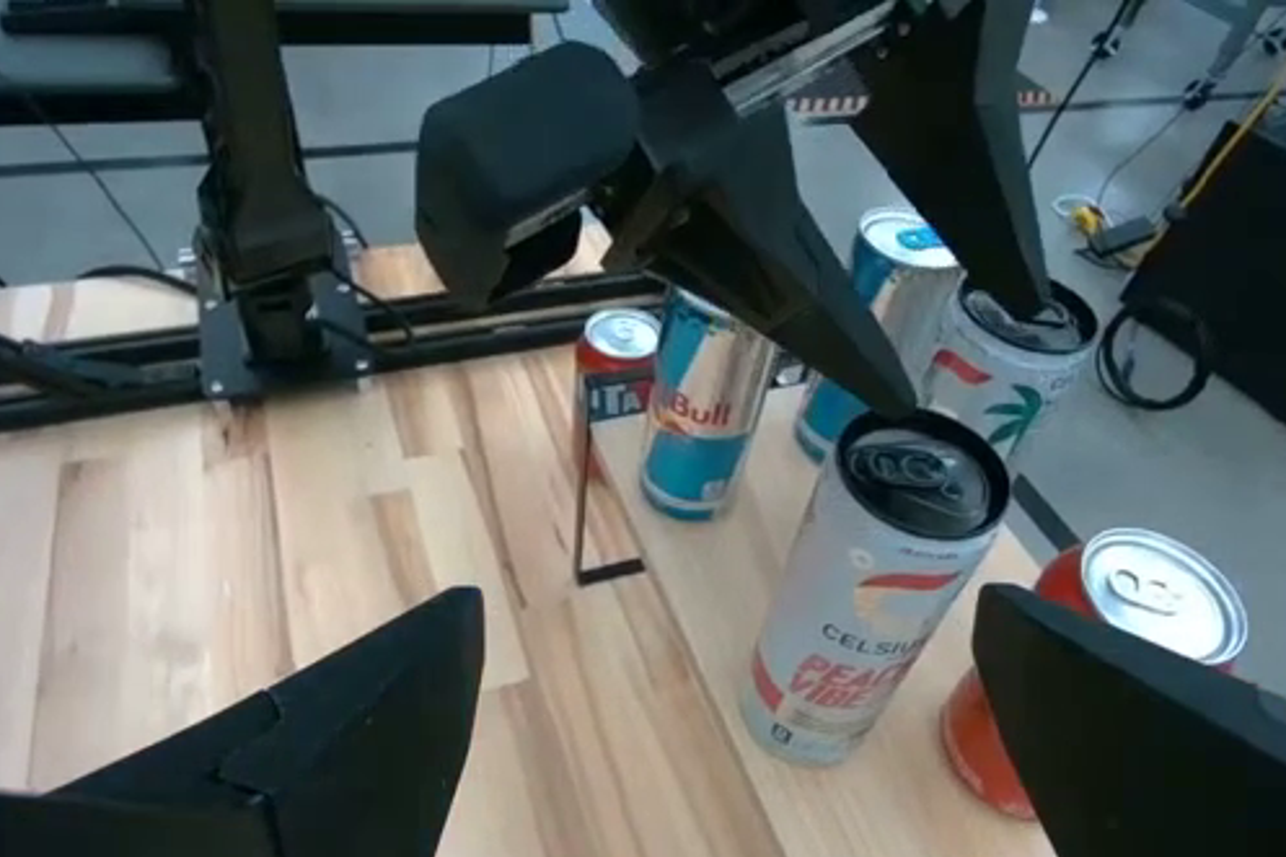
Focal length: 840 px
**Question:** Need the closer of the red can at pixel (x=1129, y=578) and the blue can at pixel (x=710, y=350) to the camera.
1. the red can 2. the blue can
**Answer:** 1

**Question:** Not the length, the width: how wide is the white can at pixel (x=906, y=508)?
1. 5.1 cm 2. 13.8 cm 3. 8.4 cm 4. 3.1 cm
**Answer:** 1

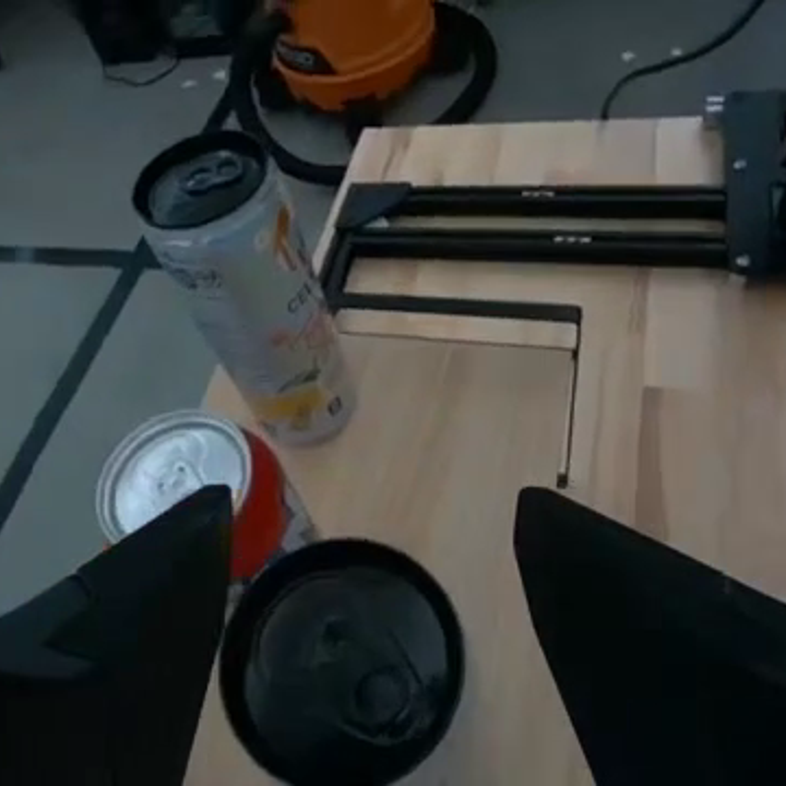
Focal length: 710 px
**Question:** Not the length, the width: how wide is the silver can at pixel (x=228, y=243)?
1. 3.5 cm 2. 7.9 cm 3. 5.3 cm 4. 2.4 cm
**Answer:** 3

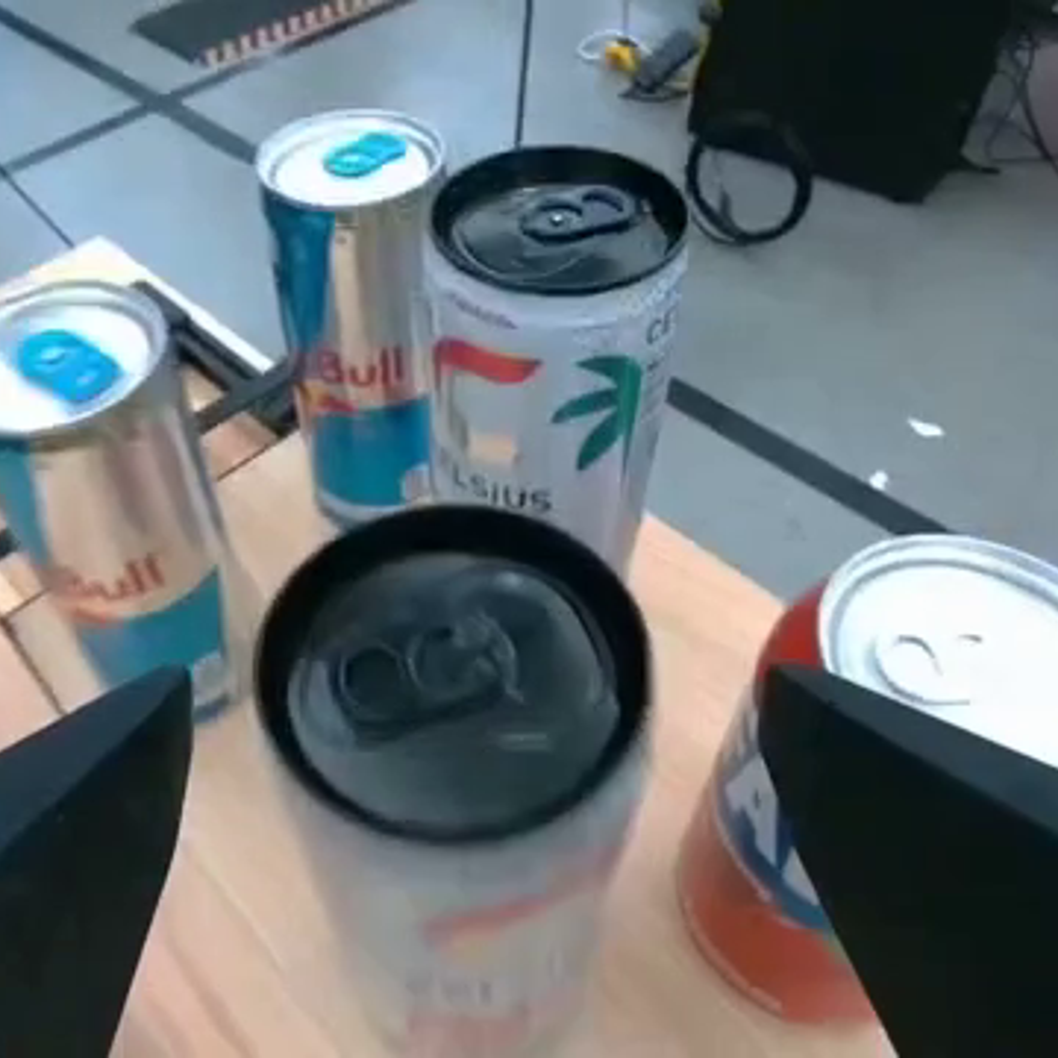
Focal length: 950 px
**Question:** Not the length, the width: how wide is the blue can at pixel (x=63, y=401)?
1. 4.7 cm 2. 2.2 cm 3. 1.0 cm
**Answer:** 1

